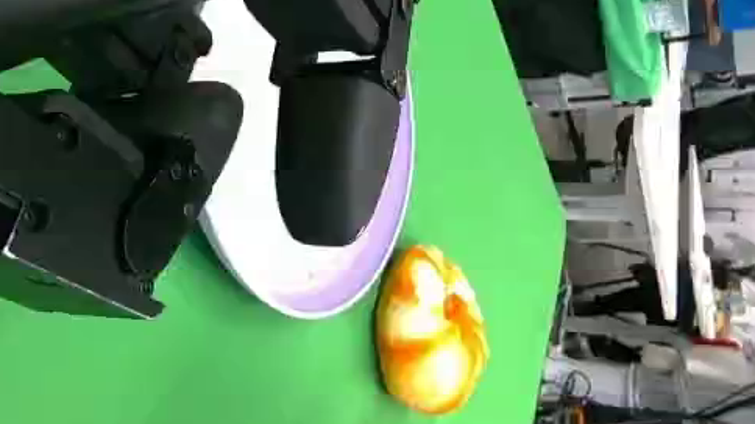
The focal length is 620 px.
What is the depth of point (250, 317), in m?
0.294
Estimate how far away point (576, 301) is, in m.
3.417
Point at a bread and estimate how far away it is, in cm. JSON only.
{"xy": [431, 329], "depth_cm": 38.1}
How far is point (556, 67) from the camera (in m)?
1.072
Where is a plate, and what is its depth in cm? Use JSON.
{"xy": [350, 261], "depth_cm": 35.5}
